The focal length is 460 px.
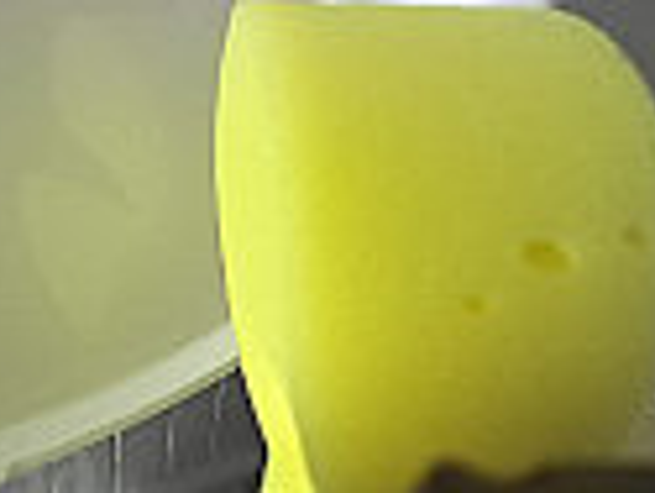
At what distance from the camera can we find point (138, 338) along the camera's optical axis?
0.197 m

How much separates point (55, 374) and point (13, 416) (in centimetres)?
2.2

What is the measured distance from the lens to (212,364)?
0.206 meters

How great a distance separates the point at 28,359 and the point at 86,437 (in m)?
0.040

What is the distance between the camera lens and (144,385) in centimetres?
19.8

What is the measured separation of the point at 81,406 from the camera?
7.42 inches

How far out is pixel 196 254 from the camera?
0.204 metres

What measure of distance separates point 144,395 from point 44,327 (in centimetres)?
5.0

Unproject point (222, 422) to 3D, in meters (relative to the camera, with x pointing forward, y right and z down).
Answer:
(0.731, -0.171, 0.285)

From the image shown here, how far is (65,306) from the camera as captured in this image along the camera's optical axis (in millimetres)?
184

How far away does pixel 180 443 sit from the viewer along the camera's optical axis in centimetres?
68.7

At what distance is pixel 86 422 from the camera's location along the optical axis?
7.30 inches

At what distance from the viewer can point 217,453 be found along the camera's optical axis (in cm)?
76.1

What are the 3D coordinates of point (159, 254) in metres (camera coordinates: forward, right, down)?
(0.197, -0.074, 0.003)

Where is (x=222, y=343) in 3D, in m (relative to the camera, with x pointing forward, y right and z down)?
(0.212, -0.049, 0.046)
